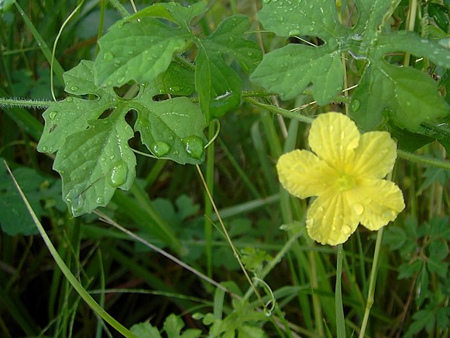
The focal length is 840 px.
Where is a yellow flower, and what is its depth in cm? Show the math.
Pixel: (343, 179)
Opposite edges: (320, 115), (369, 229)
Span in pixels = √((369 - 320)² + (229 - 115)²) = 124 px
True span ≈ 3.6 cm
Distance from the camera = focal length × true span / span in pixels = 840 × 3.6 / 124 = 24.4 cm
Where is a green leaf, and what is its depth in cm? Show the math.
Pixel: (111, 135)
Opposite edges: (39, 150), (202, 118)
Span in pixels = √((202 - 39)² + (150 - 118)²) = 166 px
True span ≈ 5.3 cm
Distance from the camera = focal length × true span / span in pixels = 840 × 5.3 / 166 = 26.8 cm
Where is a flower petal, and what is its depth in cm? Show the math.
Pixel: (334, 139)
Opposite edges: (324, 113), (347, 171)
Span in pixels = √((347 - 324)² + (171 - 113)²) = 62 px
True span ≈ 1.8 cm
Distance from the camera = focal length × true span / span in pixels = 840 × 1.8 / 62 = 24.4 cm
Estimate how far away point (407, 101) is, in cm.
24.4
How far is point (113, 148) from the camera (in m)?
0.269
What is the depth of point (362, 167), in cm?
24.5
